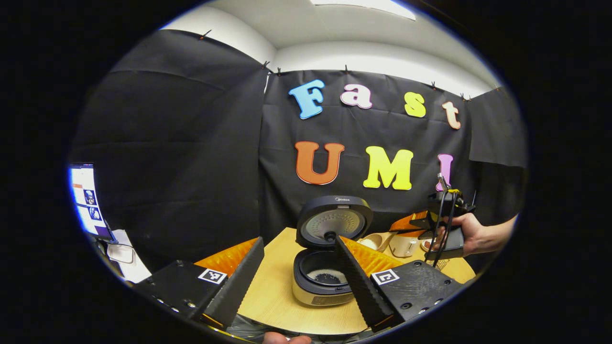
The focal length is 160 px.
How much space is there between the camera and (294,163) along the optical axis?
0.977 meters

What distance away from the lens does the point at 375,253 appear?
9.8 cm

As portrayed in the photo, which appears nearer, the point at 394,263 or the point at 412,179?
the point at 394,263

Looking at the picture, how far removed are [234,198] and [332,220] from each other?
25.92 inches

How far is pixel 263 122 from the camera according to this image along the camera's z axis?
3.159ft

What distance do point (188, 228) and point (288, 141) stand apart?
860 millimetres

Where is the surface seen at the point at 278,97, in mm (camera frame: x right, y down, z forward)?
(-198, -629, 971)

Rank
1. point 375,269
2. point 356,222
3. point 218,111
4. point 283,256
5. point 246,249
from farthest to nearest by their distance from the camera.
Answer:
1. point 218,111
2. point 283,256
3. point 356,222
4. point 246,249
5. point 375,269

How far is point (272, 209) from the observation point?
3.295 feet

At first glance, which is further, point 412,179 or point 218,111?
point 412,179

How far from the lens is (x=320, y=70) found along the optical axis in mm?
895

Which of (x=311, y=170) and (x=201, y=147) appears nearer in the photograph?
(x=201, y=147)

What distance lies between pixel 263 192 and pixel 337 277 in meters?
0.769

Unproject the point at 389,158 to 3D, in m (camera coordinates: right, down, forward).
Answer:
(0.534, -0.111, 0.860)

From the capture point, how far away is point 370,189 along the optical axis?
89.1cm

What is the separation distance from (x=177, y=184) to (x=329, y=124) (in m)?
0.958

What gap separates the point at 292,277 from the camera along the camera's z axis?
43.1cm

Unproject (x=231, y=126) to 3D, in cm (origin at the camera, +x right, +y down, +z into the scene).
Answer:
(-42.5, -31.0, 76.5)

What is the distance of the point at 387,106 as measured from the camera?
0.831 meters

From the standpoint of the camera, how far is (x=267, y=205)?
39.69 inches

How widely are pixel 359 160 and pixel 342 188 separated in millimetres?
222

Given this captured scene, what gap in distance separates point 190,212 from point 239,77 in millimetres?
937

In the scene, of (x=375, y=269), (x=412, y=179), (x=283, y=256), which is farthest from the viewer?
(x=412, y=179)
